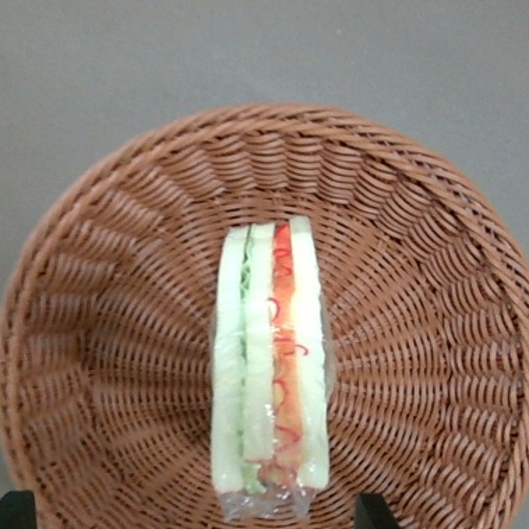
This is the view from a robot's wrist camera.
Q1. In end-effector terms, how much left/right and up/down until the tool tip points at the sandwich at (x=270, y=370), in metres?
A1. right: 0.026 m; up: 0.022 m

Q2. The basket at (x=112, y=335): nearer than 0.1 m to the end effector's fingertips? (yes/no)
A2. no

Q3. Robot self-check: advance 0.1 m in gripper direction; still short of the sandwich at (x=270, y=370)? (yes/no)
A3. no

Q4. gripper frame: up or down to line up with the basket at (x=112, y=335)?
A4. up

